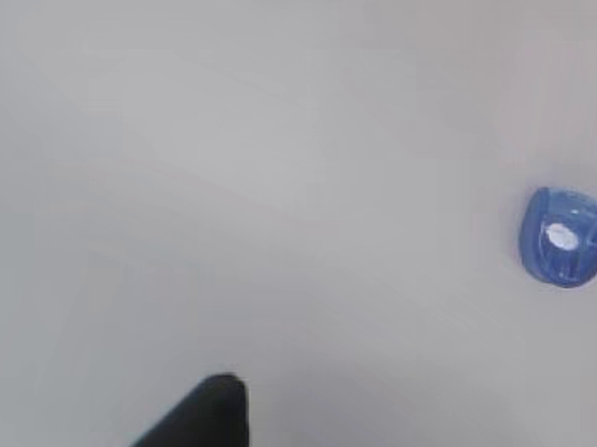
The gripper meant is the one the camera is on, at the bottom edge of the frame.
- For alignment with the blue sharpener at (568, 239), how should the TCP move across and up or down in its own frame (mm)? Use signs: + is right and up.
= [+60, -64]
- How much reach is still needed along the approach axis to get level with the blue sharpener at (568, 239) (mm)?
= 223
